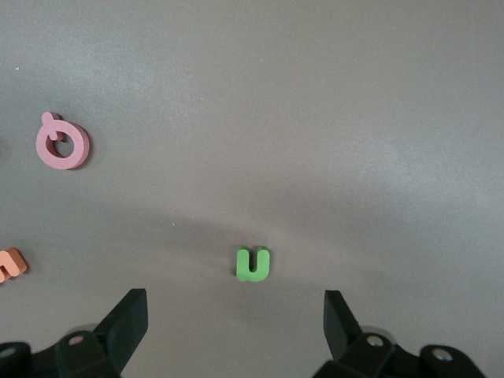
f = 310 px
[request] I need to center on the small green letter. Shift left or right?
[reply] The answer is right.
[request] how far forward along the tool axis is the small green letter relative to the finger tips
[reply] That'd be 5.5 cm.
